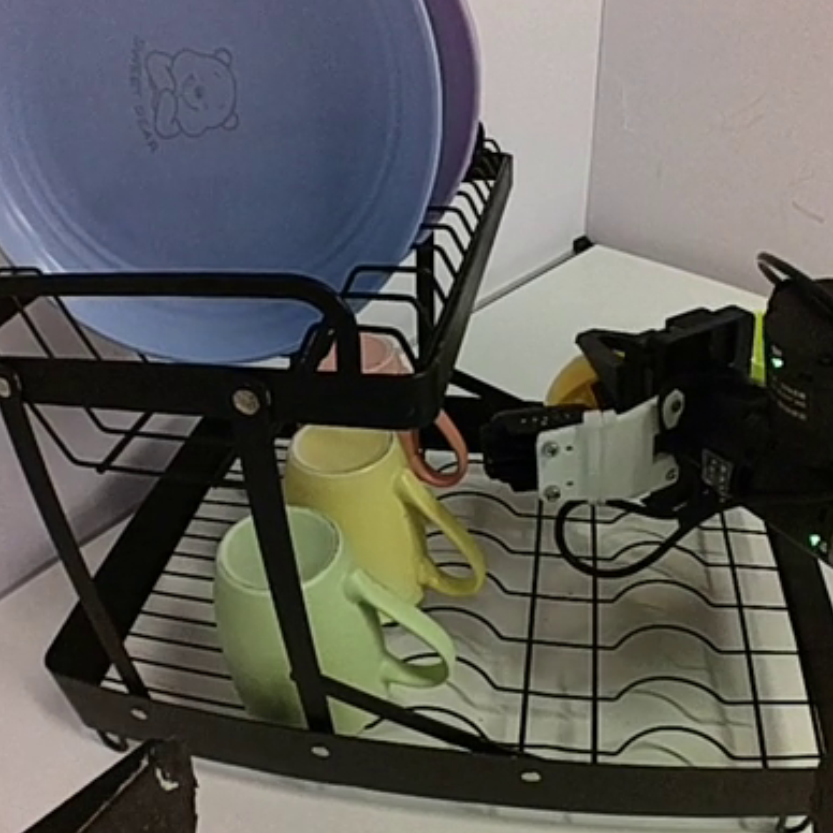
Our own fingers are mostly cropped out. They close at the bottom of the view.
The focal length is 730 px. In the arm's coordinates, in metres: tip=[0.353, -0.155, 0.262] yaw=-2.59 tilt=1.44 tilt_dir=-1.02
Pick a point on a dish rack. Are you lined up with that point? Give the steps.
Dish rack: at (681, 688)
Where the gripper would land if it went straight down: below the image
Offset right in the image ≈ 0.104 m
Offset up in the image ≈ 0.196 m
Image right, in the arm's axes = (cos(yaw), sin(yaw)) = (cos(-2.59), sin(-2.59)) = (-0.852, -0.524)
Image up, in the arm's axes = (-sin(yaw), cos(yaw)) = (0.524, -0.852)
Move = offset right × image right + offset up × image up = 0.104 × (-0.852, -0.524) + 0.196 × (0.524, -0.852) = (0.014, -0.221) m
Goal = tip + move = (0.353, -0.155) + (0.014, -0.221) = (0.367, -0.376) m
Distance to move = √(0.014² + (-0.221)²) = 0.221 m
Lined up (within 0.02 m)? 0.221 ≥ 0.02, so no
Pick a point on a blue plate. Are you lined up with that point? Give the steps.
Blue plate: at (185, 91)
Where the gripper would land if it went straight down: below the image
Offset right in the image ≈ -0.114 m
Offset up in the image ≈ 0.204 m
Image right, in the arm's axes = (cos(yaw), sin(yaw)) = (cos(-2.59), sin(-2.59)) = (-0.852, -0.524)
Image up, in the arm's axes = (-sin(yaw), cos(yaw)) = (0.524, -0.852)
Move = offset right × image right + offset up × image up = -0.114 × (-0.852, -0.524) + 0.204 × (0.524, -0.852) = (0.204, -0.114) m
Goal = tip + move = (0.353, -0.155) + (0.204, -0.114) = (0.557, -0.269) m
Distance to move = √(0.204² + (-0.114)²) = 0.234 m
Lined up (within 0.02 m)? 0.234 ≥ 0.02, so no
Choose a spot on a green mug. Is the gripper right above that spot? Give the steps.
Green mug: at (346, 602)
Where the gripper would land if it went straight down: below the image
Offset right in the image ≈ -0.067 m
Offset up in the image ≈ 0.167 m
Image right, in the arm's axes = (cos(yaw), sin(yaw)) = (cos(-2.59), sin(-2.59)) = (-0.852, -0.524)
Image up, in the arm's axes = (-sin(yaw), cos(yaw)) = (0.524, -0.852)
Move = offset right × image right + offset up × image up = -0.067 × (-0.852, -0.524) + 0.167 × (0.524, -0.852) = (0.145, -0.107) m
Goal = tip + move = (0.353, -0.155) + (0.145, -0.107) = (0.498, -0.262) m
Distance to move = √(0.145² + (-0.107)²) = 0.180 m
Lined up (within 0.02 m)? 0.180 ≥ 0.02, so no
